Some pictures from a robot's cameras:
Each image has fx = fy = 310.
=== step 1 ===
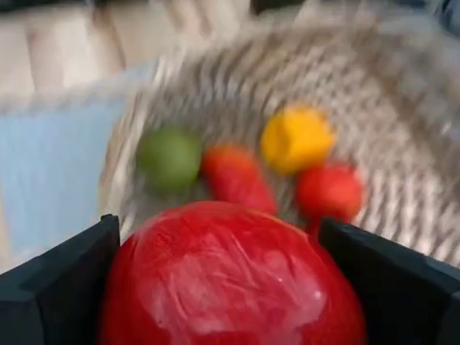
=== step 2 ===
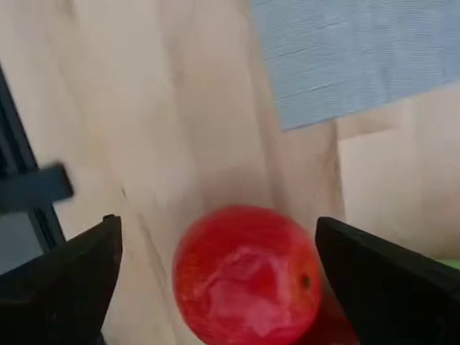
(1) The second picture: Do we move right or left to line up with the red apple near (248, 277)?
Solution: Right.
